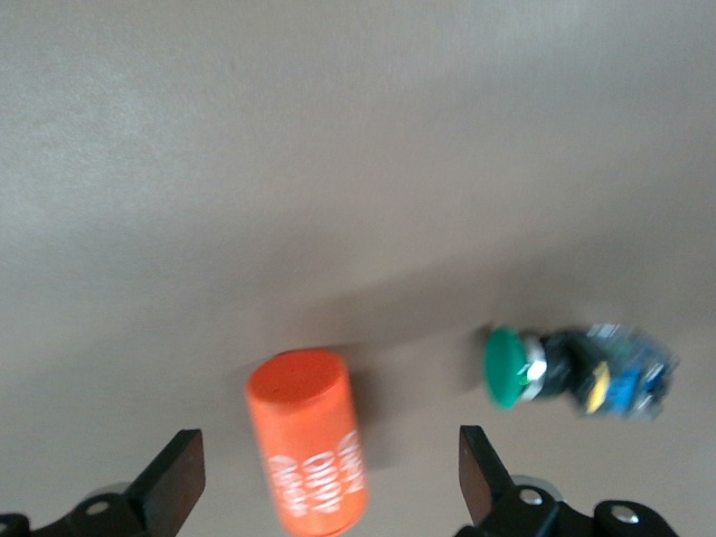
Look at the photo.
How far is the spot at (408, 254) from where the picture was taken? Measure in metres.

0.203 metres.

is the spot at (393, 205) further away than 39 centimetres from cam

No.

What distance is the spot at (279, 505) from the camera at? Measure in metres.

0.208 metres.

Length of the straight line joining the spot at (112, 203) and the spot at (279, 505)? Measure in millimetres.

161 millimetres.

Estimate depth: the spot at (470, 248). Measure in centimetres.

20.4 centimetres.

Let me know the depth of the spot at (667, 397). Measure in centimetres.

23.6 centimetres.

